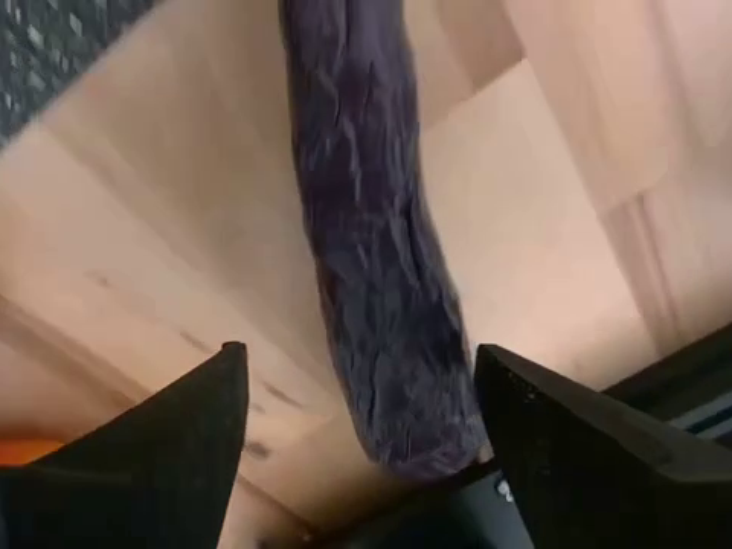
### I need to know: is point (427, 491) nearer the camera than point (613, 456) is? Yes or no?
No

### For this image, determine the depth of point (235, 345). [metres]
About 0.103 m from the camera.

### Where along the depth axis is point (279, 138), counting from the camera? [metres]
Somewhere near 0.111 m.

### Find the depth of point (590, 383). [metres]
0.177 m from the camera.

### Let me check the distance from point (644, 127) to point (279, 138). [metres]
It's about 0.090 m.

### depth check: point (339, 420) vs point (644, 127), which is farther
It's point (339, 420).

